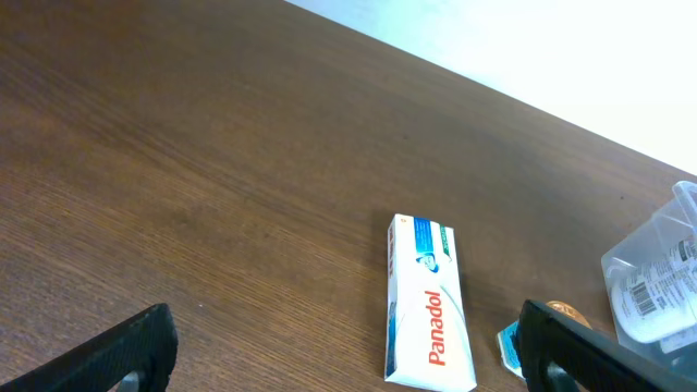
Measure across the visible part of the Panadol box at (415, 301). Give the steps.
True size ≈ 5.0 cm
Edges: (387, 301), (461, 303)
Size in the image = sqrt((461 - 387)^2 + (303 - 301)^2) = 74 px
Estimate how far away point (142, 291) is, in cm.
21.6
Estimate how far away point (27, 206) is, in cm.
23.2
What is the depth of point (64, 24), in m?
0.374
